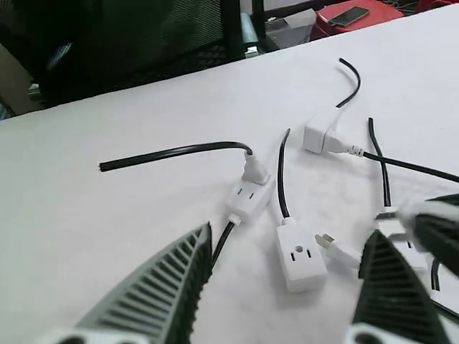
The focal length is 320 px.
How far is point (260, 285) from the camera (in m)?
0.256
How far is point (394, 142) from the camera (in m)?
0.344
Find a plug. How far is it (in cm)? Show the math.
Position in the image: (302, 261)
Endpoints: (291, 218), (309, 289)
Span in the image = √((309 - 291)² + (289 - 218)²) = 73 px
Actual span ≈ 6.1 cm
Distance from the camera = focal length · actual span / span in the image = 320 · 6.1 / 73 = 26.7 cm
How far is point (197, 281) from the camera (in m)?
0.105
